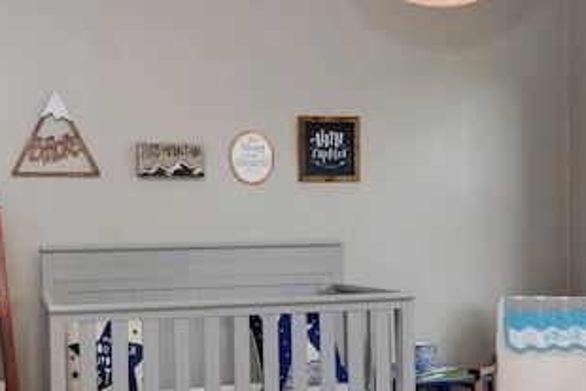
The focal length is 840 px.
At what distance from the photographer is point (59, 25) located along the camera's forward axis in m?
3.46

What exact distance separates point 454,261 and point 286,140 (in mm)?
1013

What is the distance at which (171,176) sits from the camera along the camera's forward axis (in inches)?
141

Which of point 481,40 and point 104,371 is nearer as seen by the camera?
point 104,371

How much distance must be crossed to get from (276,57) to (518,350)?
1653mm

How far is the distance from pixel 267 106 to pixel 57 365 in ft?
5.28

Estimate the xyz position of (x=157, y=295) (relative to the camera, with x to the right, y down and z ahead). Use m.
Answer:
(-0.58, 0.43, 3.54)

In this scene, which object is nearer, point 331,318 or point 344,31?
point 331,318

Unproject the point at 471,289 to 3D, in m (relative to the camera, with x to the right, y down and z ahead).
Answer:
(0.85, 0.45, 4.08)

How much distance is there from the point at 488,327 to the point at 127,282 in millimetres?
1772

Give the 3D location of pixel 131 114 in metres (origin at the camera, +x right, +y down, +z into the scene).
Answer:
(-0.69, -0.35, 3.54)

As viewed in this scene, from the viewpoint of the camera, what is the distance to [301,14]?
12.6 feet

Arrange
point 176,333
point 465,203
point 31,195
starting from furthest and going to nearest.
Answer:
1. point 465,203
2. point 31,195
3. point 176,333

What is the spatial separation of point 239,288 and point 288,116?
31.7 inches

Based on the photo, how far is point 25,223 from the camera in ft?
11.1

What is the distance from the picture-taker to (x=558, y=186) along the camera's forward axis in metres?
4.25

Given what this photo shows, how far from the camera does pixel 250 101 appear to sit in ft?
12.3

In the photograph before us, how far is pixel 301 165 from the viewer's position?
12.5 feet

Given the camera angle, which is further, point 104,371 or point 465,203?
point 465,203

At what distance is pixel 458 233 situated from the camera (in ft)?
13.4

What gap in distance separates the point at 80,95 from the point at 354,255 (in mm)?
1433

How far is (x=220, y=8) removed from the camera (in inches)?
146

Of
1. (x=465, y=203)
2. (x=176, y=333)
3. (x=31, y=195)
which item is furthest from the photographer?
(x=465, y=203)
